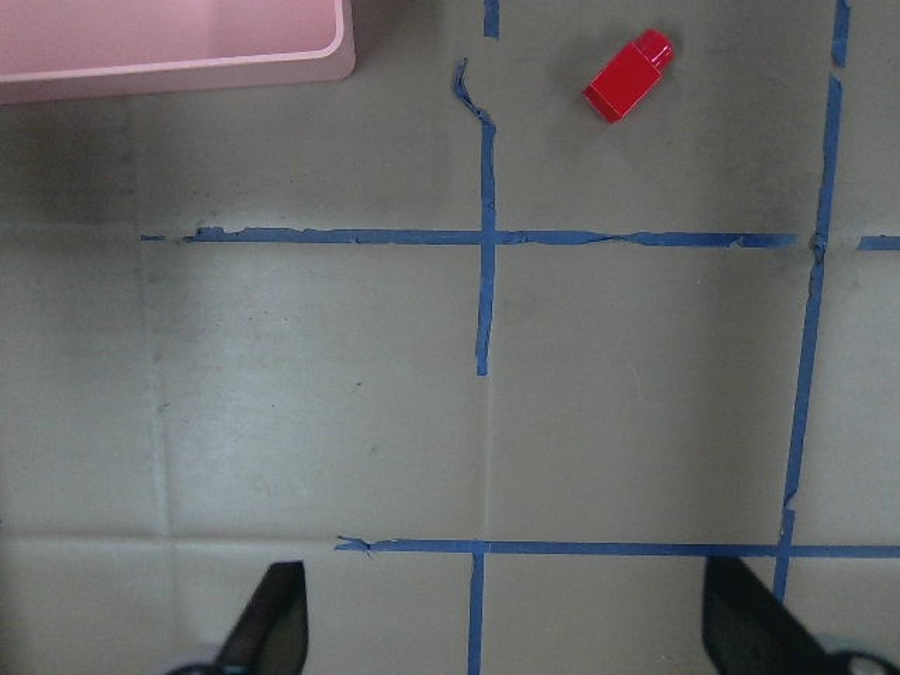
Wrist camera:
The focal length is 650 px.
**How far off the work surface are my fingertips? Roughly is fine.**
The tips are 33 cm up.

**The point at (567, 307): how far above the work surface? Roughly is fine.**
It's 0 cm up.

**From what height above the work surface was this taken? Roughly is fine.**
It's 47 cm up.

